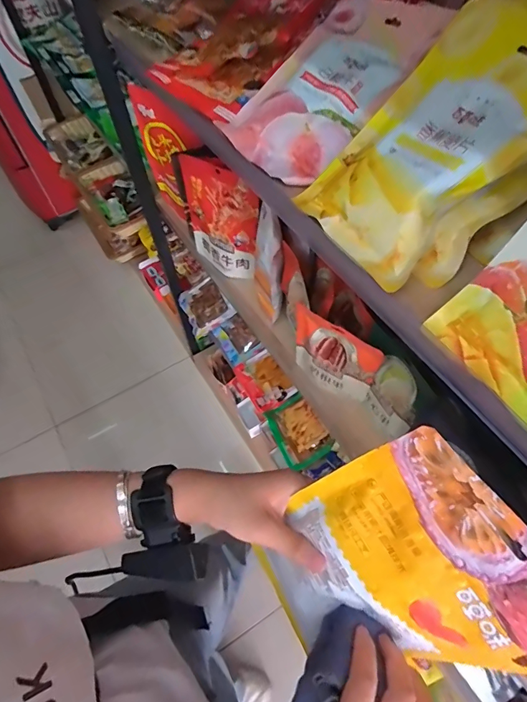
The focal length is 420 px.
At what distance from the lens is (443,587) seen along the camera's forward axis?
27.8 cm

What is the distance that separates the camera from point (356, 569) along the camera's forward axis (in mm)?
310

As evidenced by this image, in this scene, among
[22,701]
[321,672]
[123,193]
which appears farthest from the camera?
[123,193]

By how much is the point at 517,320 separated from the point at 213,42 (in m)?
0.536

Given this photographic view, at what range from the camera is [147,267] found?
5.485 feet

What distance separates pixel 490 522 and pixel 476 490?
1.11 inches

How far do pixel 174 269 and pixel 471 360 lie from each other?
1051 mm

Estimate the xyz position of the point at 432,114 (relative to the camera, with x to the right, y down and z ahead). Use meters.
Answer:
(0.158, -0.222, 0.397)

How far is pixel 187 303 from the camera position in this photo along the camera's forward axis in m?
1.227

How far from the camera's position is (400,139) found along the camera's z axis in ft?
1.328

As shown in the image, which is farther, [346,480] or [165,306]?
[165,306]

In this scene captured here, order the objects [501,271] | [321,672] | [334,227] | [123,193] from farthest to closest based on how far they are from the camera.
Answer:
[123,193], [334,227], [501,271], [321,672]

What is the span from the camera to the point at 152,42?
643 millimetres

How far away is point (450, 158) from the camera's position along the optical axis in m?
0.371

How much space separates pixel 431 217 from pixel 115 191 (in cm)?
133.4

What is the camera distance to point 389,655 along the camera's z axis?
319 mm

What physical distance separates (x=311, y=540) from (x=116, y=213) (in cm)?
131.5

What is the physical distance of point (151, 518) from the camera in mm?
355

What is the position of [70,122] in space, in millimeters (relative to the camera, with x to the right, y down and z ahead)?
(-747, -887, 1640)

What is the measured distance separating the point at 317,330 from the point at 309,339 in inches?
1.08

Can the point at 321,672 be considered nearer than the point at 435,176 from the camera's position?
Yes

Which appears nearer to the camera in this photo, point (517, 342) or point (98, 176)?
point (517, 342)

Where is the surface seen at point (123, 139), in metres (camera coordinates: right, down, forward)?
(-0.313, -0.474, 0.946)
